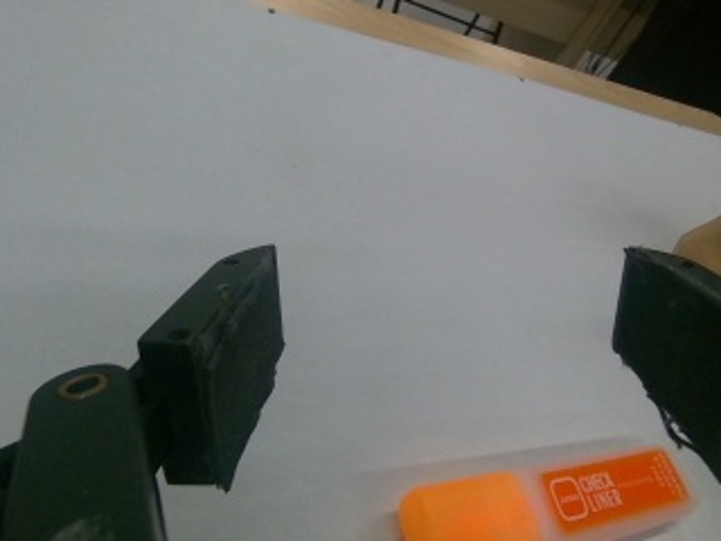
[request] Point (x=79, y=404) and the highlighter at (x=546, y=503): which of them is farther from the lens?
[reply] The highlighter at (x=546, y=503).
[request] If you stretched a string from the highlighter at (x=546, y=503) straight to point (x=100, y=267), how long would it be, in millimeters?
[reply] Approximately 158 mm.
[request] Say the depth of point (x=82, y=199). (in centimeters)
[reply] Approximately 17.9 cm.
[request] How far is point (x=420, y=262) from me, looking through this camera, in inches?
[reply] Approximately 8.5 in.
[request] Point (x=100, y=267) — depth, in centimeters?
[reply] Approximately 16.4 cm.
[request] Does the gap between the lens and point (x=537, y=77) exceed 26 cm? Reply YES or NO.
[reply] YES.
